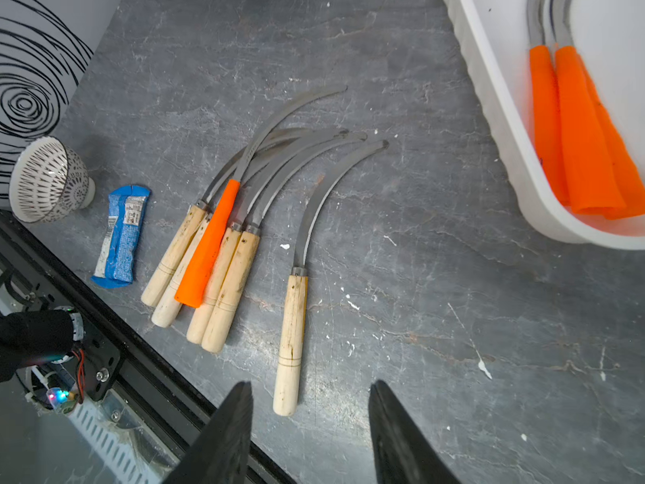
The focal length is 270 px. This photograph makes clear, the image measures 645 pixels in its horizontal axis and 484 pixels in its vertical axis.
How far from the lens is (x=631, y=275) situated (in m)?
0.234

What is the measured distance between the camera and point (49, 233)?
41.0 cm

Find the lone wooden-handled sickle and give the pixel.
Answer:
(292, 327)

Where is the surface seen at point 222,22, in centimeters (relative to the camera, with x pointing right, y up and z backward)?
(-14.4, 29.4, -38.3)

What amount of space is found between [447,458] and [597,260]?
20.6 cm

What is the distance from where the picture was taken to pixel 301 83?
33.6 cm

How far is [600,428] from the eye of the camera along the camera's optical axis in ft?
0.737

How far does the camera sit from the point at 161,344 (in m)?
0.333

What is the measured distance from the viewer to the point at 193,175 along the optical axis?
1.174 feet

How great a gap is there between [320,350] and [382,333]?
2.61 inches

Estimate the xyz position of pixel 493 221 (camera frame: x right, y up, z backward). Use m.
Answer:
(0.162, 0.018, -0.264)

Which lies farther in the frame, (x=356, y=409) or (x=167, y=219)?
(x=167, y=219)

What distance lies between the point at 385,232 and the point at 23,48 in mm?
642

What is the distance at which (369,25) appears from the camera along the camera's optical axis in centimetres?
32.5

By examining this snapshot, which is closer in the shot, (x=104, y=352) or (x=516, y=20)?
(x=516, y=20)

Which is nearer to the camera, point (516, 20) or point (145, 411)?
point (516, 20)

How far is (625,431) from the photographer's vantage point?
221 millimetres

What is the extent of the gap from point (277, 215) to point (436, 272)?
18.0cm
